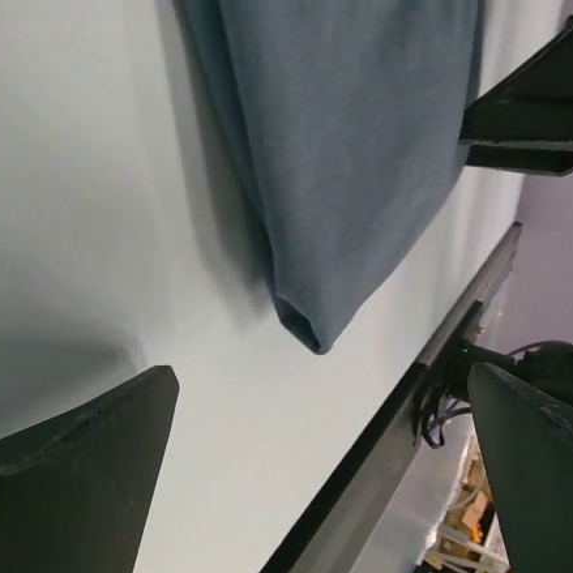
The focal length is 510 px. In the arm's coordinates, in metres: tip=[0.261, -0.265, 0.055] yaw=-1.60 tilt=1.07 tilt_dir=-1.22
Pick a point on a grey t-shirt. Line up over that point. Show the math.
Grey t-shirt: pixel (342, 97)
Spot straight below the gripper: (197, 333)
Error right in the image ≈ 0.050 m
Error up in the image ≈ 0.068 m
Image right, in the arm's axes = (cos(yaw), sin(yaw)) = (cos(-1.60), sin(-1.60)) = (-0.029, -1.000)
Image up, in the arm's axes = (-sin(yaw), cos(yaw)) = (1.000, -0.029)
Move = error right · image right + error up · image up = 0.050 · (-0.029, -1.000) + 0.068 · (1.000, -0.029) = (0.067, -0.052) m
Goal = tip + move = (0.261, -0.265) + (0.067, -0.052) = (0.328, -0.317) m
Distance to move = √(0.067² + (-0.052)²) = 0.085 m
Lined up before the move (within 0.02 m)? 0.085 ≥ 0.02, so no
